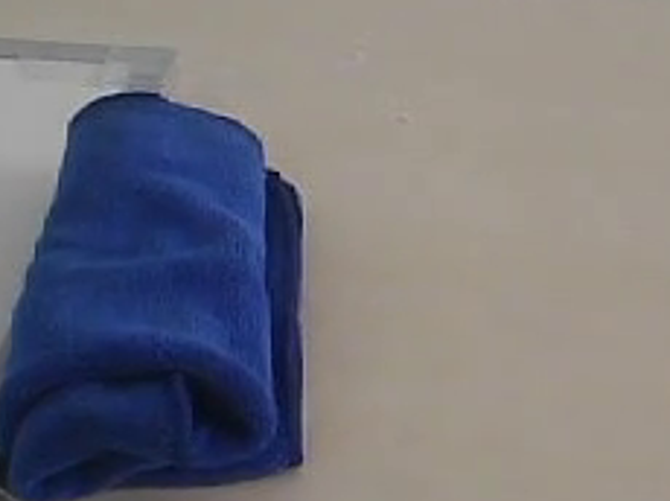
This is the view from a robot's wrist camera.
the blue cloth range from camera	37 centimeters.
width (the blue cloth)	8 centimeters.
